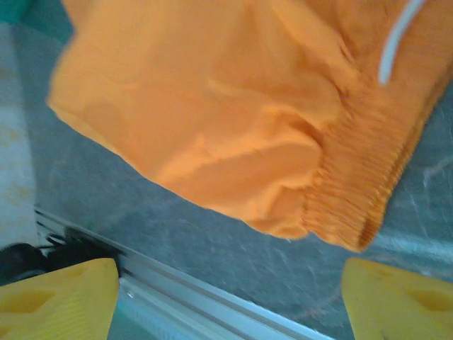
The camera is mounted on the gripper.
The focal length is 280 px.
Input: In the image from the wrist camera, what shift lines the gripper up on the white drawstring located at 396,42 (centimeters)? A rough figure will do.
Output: right by 9 cm and up by 7 cm
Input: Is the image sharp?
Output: No, it is rather soft and grainy, with fine details blurred.
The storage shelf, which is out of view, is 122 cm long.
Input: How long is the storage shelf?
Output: The storage shelf is 122 cm long.
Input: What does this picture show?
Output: An orange garment with a gathered elastic edge and a white cord lies on a dark grey surface, with yellow gripper fingers at the bottom corners and a metal rail between them.
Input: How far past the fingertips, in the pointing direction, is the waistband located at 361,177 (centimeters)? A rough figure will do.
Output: 8 cm
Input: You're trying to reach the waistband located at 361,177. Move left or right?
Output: right
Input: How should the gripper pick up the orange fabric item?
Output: Pinch a fold of the fabric gently between the fingers and lift it slowly.
